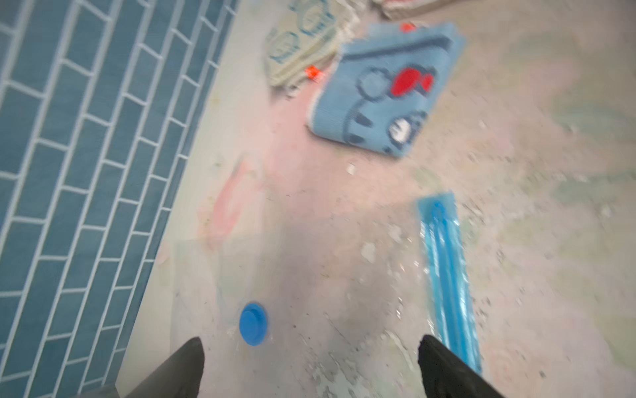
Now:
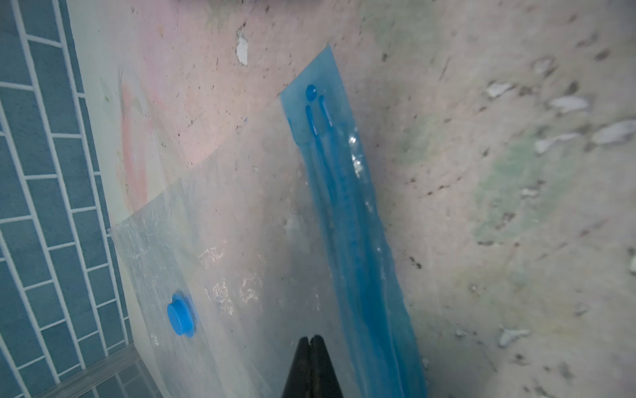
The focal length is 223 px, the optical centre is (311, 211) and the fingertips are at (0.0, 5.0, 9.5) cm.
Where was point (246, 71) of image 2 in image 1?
[352, 177]
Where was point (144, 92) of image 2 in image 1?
[264, 169]
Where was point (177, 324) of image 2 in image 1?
[247, 330]
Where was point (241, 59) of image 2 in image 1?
[350, 172]
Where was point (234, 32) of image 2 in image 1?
[348, 161]
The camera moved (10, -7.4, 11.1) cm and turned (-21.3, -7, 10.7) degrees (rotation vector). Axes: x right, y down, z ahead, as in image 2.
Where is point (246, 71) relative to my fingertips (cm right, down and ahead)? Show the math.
Match in image 1: (352, 177)
Lens distortion: small
Corrected for the turn = (352, 177) rotated by (21.3, 7, -10.7) degrees = (372, 68)
Parallax in x = 372 − 246 = 126 px
Pixels from centre = 372 − 311 = 61 px
Depth = (focal length × move right − pixels from centre × move ahead) / parallax = (223 × 10 − 61 × 11.1) / 126 = (2230 − 677.1) / 126 = 1552.9 / 126 = 12.3 cm
Right of the camera ≈ -3.6 cm
Down from the camera ≈ -7.3 cm
From the fingertips = (right, down, depth) − fingertips = (-3.6, -7.3, 12.3) − (0.0, 5.0, 9.5) = (-3.6, -12.3, 2.8) cm
Is that point where the fingertips would close? no
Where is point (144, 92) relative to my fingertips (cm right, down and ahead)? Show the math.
Match in image 1: (264, 169)
Lens distortion: small
Corrected for the turn = (264, 169) rotated by (21.3, 7, -10.7) degrees = (271, 83)
Parallax in x = 271 − 144 = 127 px
Pixels from centre = 271 − 311 = -40 px
Depth = (focal length × move right − pixels from centre × move ahead) / parallax = (223 × 10 − (-40) × 11.1) / 127 = (2230 − (-444)) / 127 = 2674 / 127 = 21.1 cm
Right of the camera ≈ -15.7 cm
Down from the camera ≈ -10.7 cm
From the fingertips = (right, down, depth) − fingertips = (-15.7, -10.7, 21.1) − (0.0, 5.0, 9.5) = (-15.7, -15.7, 11.6) cm
Is that point where the fingertips would close? no
